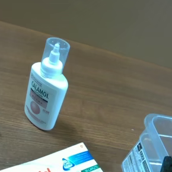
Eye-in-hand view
**Question:** What's the white Calamol bottle located at (45, 88)'s width?
(A) 5.9 inches
(B) 2.2 inches
(C) 9.7 inches
(D) 3.6 inches
**Answer:** B

